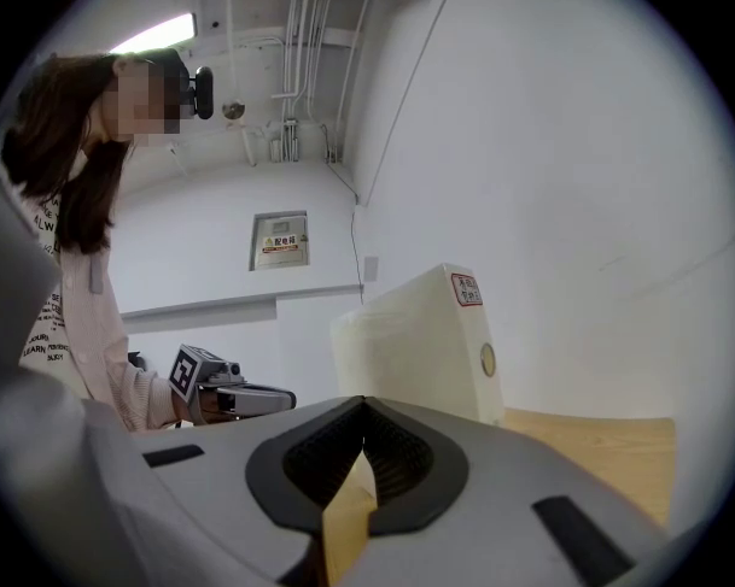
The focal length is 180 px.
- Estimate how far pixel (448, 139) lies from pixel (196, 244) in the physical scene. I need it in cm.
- Around 176.9 cm.
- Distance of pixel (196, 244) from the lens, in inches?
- Maybe 43.5 in.
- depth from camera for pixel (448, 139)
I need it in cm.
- 52.7 cm or so.
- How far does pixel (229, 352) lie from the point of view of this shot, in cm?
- Approximately 101.0 cm.
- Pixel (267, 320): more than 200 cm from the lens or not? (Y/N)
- N
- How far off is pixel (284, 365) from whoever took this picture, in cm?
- About 105.4 cm.
